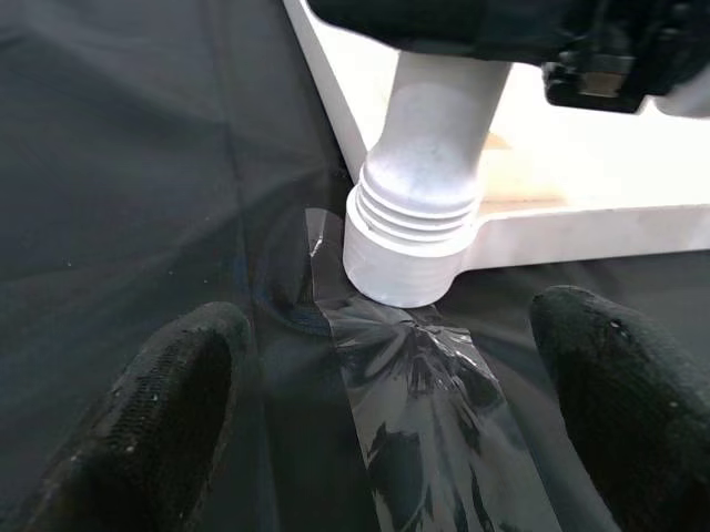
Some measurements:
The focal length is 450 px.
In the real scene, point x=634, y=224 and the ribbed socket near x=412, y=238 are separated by 11 centimetres, point to point.
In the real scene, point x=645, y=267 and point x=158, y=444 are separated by 24 centimetres, point to point.
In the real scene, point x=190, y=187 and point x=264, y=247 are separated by 6 centimetres, point to point.
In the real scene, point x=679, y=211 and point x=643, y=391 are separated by 18 centimetres, point to point.
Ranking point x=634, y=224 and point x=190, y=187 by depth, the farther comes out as point x=190, y=187.
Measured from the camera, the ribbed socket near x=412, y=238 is 16 centimetres away.
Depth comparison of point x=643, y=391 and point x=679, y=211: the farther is point x=679, y=211.
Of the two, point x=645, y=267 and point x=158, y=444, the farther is point x=645, y=267.
